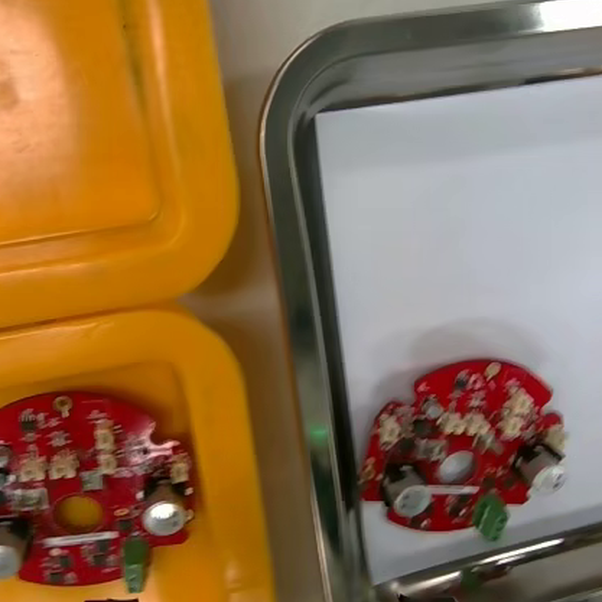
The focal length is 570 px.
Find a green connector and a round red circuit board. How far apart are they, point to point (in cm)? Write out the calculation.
Green connector: at (490, 517), depth ≈ 25.7 cm
Round red circuit board: at (490, 415), depth ≈ 24.4 cm
Gap in the image plane ≈ 4.8 cm
Depth gap = 25.7 - 24.4 = 1.3 cm
Total distance = √(gap in the image plane² + depth gap²) = √(4.8² + 1.3²) = 5.0 cm
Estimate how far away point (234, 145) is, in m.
0.21
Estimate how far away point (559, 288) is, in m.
0.25
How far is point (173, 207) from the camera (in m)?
0.15
